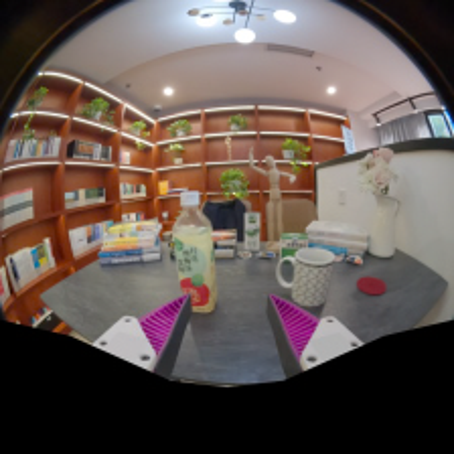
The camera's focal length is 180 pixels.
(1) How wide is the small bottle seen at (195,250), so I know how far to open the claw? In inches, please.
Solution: 2.5 in
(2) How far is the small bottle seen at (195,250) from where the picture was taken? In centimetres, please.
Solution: 27.3 cm
